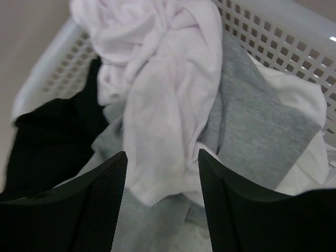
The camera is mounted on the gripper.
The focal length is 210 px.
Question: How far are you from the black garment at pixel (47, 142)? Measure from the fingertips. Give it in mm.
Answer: The black garment at pixel (47, 142) is 131mm away.

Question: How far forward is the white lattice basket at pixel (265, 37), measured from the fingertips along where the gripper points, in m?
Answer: About 0.082m, forward only.

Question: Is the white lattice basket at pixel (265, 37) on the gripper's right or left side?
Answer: From what I can see, right.

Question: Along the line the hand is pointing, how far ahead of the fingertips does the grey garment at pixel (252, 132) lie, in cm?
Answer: 3.3cm more.

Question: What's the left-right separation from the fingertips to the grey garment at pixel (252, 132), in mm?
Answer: 79mm to the right, roughly.

